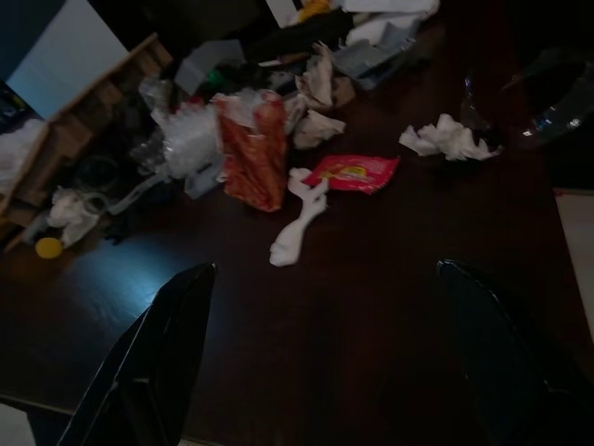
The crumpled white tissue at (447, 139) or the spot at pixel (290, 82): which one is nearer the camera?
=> Weighing the crumpled white tissue at (447, 139) against the spot at pixel (290, 82) for camera distance, the nearer is the crumpled white tissue at (447, 139).
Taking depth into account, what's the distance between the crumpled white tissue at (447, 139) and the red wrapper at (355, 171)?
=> The Euclidean distance from the crumpled white tissue at (447, 139) to the red wrapper at (355, 171) measures 7.4 centimeters.
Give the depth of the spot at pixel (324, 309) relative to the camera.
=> The distance from the camera to the spot at pixel (324, 309) is 20.8 centimeters.
